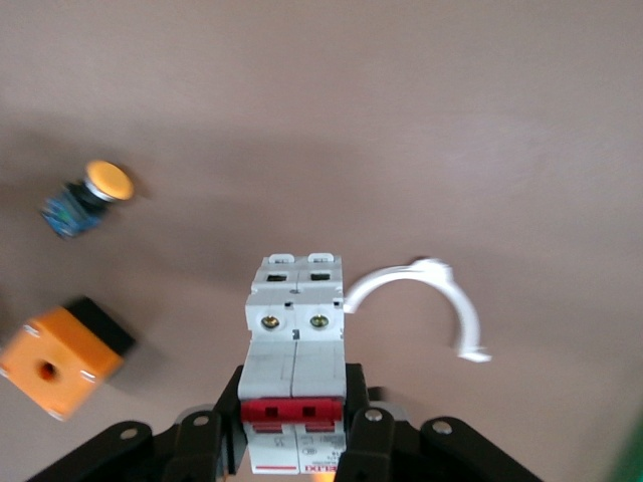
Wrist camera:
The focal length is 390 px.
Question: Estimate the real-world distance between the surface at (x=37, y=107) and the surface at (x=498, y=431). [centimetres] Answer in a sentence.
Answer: The surface at (x=37, y=107) and the surface at (x=498, y=431) are 55.2 cm apart.

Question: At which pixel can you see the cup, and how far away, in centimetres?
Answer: I don't see the cup anywhere in the frame.

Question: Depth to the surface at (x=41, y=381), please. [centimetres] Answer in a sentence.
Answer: The distance between the camera and the surface at (x=41, y=381) comes out to 35.9 cm.

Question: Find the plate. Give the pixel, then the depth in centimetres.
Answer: I can't find the plate in this picture.

